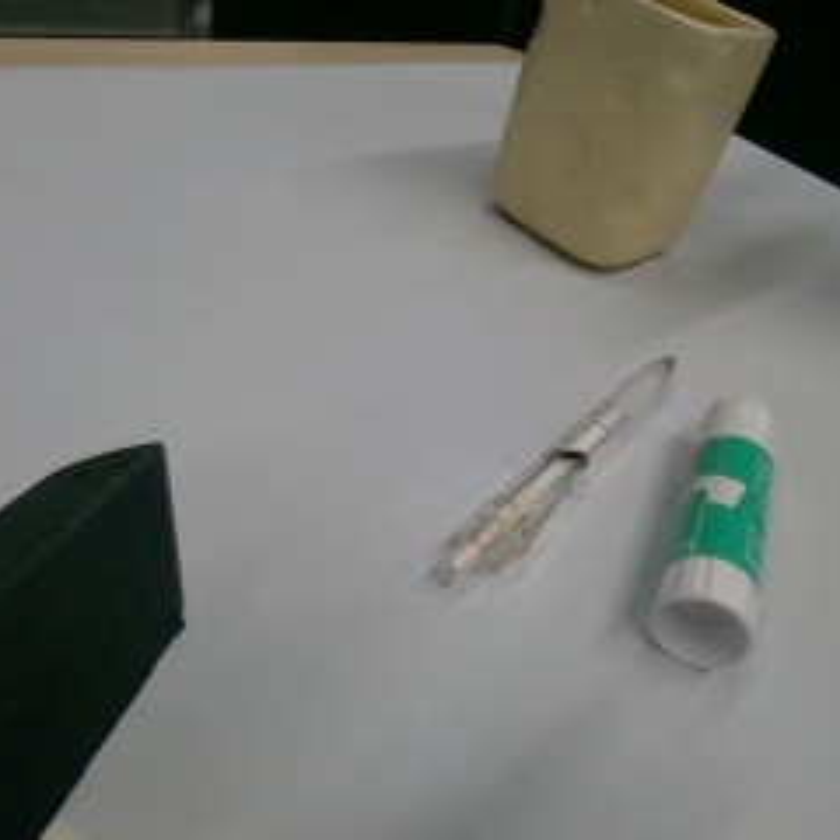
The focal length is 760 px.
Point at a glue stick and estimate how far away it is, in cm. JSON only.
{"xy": [715, 526], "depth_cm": 20.5}
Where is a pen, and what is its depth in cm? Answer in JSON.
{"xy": [561, 474], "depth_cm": 22.8}
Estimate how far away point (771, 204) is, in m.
0.50
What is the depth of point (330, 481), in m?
0.21
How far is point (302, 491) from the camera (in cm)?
20.7
